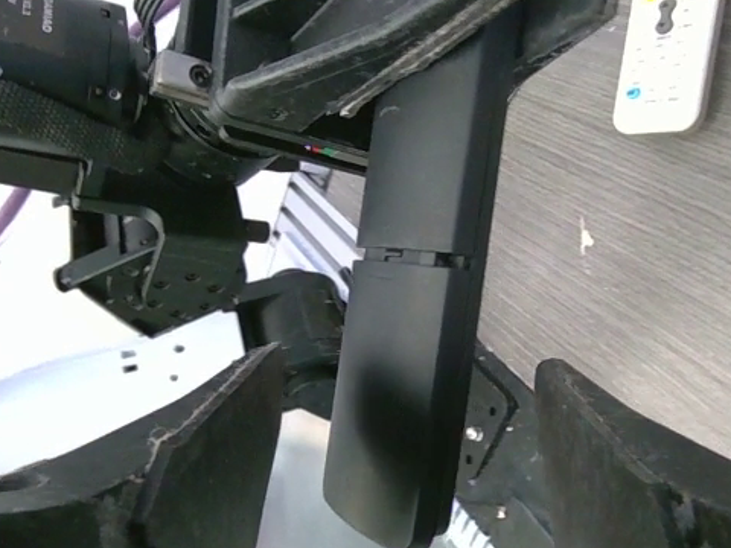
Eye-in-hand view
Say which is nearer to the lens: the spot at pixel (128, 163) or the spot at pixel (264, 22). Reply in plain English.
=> The closer one is the spot at pixel (264, 22).
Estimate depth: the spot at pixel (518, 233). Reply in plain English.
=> Roughly 0.435 meters.
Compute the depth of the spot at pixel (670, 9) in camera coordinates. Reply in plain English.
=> It's roughly 0.328 meters from the lens.
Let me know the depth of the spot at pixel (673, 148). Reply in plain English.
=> 0.343 meters, roughly.
